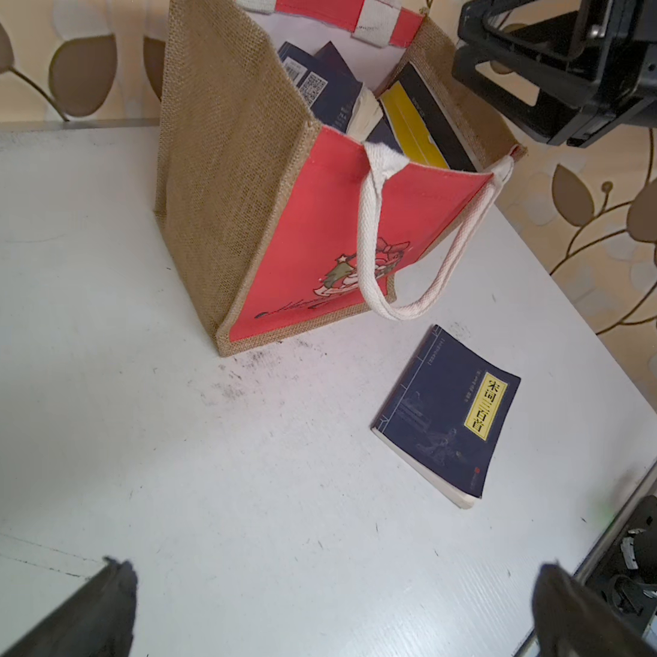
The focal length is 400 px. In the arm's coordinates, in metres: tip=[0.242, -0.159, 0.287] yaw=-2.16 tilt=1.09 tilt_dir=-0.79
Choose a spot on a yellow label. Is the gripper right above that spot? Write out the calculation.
Yellow label: at (486, 405)
Going straight down, the gripper lands at: (205, 622)
Gap right in the image ≈ 0.298 m
Gap up in the image ≈ 0.218 m
Image right, in the arm's axes = (cos(yaw), sin(yaw)) = (cos(-2.16), sin(-2.16)) = (-0.556, -0.831)
Image up, in the arm's axes = (-sin(yaw), cos(yaw)) = (0.831, -0.556)
Move = gap right × image right + gap up × image up = 0.298 × (-0.556, -0.831) + 0.218 × (0.831, -0.556) = (0.015, -0.369) m
New position = tip + move = (0.242, -0.159) + (0.015, -0.369) = (0.257, -0.528) m
Length of the move = √(0.015² + (-0.369)²) = 0.369 m
Lined up (within 0.02 m)? 0.369 ≥ 0.02, so no
